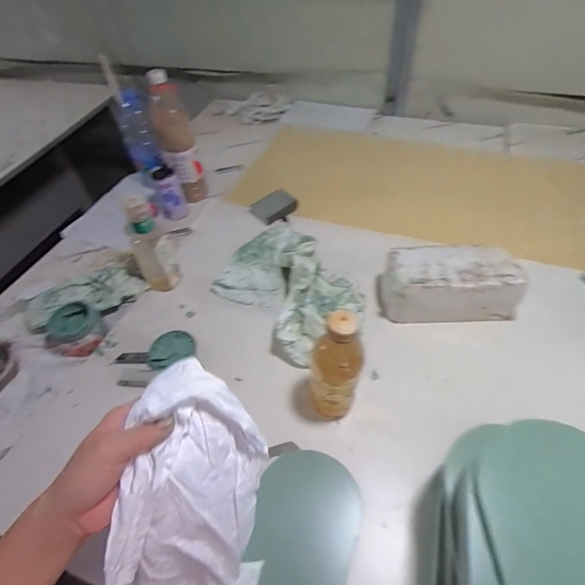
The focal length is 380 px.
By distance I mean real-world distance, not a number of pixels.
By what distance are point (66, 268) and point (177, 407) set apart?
0.732 metres

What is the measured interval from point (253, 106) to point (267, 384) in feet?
3.528

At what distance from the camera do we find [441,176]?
1.013 metres

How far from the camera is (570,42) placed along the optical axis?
3.691 feet

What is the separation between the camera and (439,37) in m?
1.093

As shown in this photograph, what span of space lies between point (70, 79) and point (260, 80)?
2.884ft

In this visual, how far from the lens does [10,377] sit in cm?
67.3

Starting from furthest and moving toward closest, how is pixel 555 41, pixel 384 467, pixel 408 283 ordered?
pixel 555 41, pixel 408 283, pixel 384 467

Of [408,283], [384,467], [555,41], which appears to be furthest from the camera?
[555,41]

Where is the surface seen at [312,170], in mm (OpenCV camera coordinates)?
(55, -341, 1054)

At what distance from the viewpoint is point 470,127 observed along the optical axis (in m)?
1.142

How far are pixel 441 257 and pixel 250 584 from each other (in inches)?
21.37

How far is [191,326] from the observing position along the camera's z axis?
713 mm

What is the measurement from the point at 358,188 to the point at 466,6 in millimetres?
602

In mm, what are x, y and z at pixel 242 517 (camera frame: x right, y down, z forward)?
(-50, 228, 381)

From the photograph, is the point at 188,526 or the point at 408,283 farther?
the point at 408,283

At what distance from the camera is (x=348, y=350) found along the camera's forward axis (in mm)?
465

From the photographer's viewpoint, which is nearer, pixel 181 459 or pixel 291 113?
pixel 181 459

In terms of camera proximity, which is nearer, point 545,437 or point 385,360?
point 545,437

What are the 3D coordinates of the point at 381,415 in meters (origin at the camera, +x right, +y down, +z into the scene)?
(0.139, 0.193, 0.591)

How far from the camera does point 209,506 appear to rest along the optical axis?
344mm

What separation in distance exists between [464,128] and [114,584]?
1.300m

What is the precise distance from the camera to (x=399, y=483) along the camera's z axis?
52.3 centimetres
